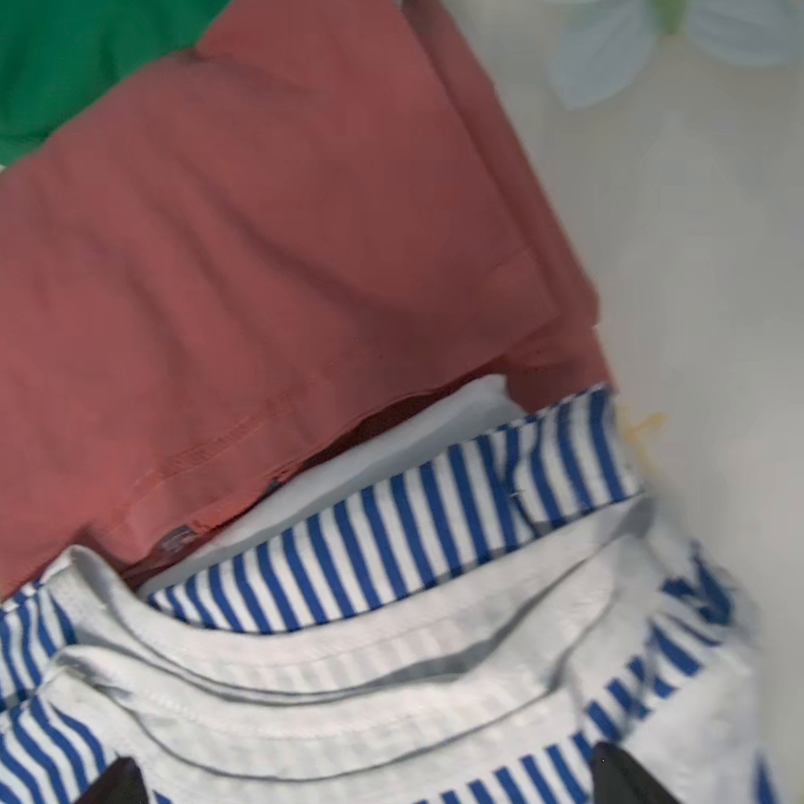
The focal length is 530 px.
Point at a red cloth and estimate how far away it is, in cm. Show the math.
Position in the image: (277, 244)
Edges: (143, 69), (305, 461)
Size in the image = √((305 − 143)² + (461 − 69)²) = 424 px
True size ≈ 16.5 cm
Distance = focal length × true size ÷ size in the image = 530 × 16.5 ÷ 424 = 20.6 cm
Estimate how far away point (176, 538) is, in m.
0.201
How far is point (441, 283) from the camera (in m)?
0.186
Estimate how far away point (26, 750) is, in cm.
19.0
